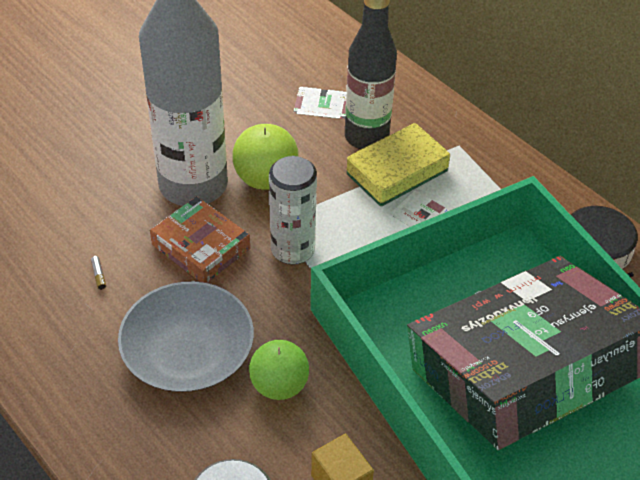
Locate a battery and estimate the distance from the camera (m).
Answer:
(98, 273), 1.246 m

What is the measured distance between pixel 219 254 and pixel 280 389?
205 millimetres

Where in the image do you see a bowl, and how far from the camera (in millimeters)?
(185, 336), 1198 millimeters

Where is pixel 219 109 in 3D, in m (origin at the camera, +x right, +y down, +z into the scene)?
(-0.117, -0.152, 1.250)

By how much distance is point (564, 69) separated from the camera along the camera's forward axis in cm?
172.4

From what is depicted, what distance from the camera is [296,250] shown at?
1248 millimetres

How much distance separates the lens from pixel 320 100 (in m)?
1.47

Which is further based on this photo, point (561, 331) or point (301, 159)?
point (301, 159)

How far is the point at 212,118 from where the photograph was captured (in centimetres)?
124.3

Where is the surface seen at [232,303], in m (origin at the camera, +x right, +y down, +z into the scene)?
(-0.098, 0.071, 1.207)

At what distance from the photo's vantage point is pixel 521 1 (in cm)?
172.4

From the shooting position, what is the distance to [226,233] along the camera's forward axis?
1268mm

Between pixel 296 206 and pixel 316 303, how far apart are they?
0.363 feet

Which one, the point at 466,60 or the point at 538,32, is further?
the point at 466,60

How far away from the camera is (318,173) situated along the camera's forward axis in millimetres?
1376

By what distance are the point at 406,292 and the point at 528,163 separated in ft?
0.92

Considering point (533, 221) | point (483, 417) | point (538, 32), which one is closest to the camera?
point (483, 417)

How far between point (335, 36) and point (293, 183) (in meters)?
0.46

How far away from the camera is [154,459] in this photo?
110.0cm
